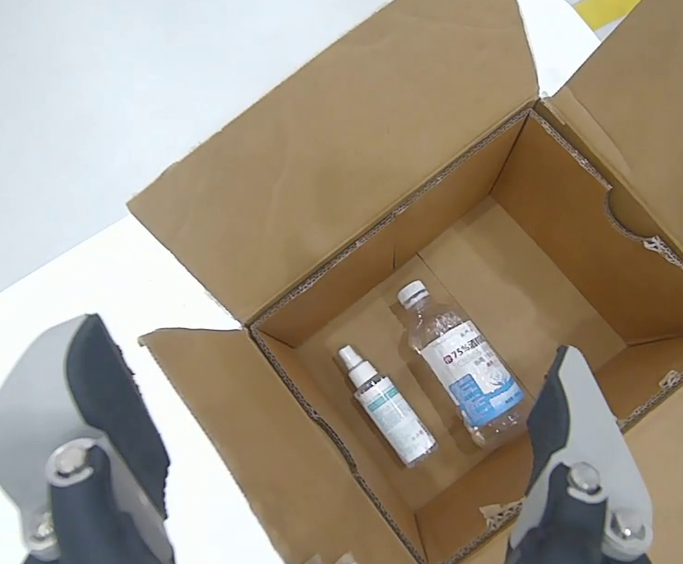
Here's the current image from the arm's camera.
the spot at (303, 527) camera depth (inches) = 8.4
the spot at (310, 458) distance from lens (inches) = 10.9
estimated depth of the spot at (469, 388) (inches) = 16.0
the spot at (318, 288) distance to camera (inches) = 14.9
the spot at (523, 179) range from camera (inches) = 17.2
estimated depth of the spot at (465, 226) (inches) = 20.0
